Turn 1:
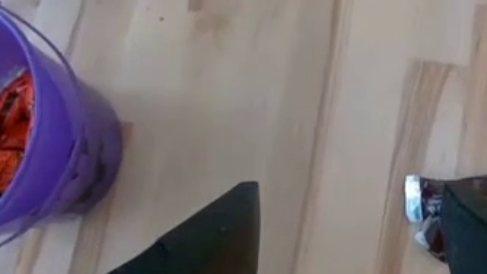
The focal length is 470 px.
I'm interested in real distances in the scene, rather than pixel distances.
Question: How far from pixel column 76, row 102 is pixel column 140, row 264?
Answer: approximately 24.9 cm

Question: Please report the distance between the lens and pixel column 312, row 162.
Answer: approximately 33.5 cm

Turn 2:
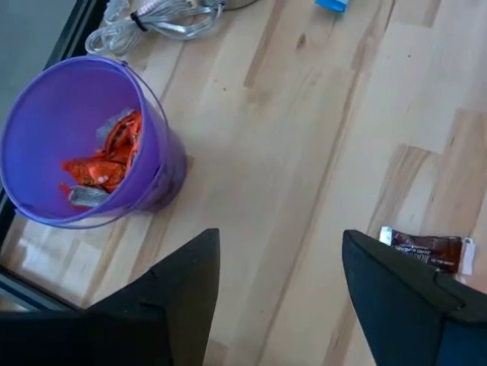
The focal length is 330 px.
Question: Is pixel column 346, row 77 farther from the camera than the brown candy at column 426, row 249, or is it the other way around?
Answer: pixel column 346, row 77

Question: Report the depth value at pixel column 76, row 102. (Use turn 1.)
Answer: approximately 30.2 cm

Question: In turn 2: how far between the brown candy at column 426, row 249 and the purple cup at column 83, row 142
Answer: approximately 36.0 cm

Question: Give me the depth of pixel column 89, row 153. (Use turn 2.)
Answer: approximately 36.9 cm

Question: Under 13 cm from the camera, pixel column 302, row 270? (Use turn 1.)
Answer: nope

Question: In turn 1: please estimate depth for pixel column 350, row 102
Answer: approximately 33.4 cm

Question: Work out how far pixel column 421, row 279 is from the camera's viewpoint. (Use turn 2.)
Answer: approximately 6.9 cm

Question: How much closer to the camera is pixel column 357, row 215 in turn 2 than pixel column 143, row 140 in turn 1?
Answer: 5.6 cm

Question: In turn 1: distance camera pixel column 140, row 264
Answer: approximately 7.1 cm

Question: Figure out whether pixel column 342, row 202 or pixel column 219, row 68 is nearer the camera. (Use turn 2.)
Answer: pixel column 342, row 202

